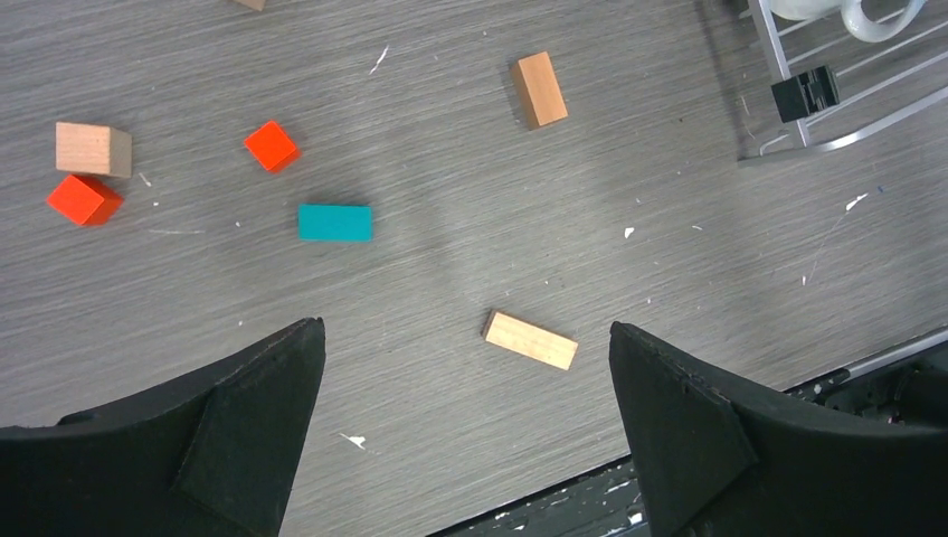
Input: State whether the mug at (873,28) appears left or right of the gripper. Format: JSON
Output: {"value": "right"}
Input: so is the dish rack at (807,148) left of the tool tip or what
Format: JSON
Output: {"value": false}
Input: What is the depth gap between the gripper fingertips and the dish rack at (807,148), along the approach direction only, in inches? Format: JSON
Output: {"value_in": 8.4}
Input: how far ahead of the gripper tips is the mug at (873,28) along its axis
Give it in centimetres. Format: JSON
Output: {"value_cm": 28.9}
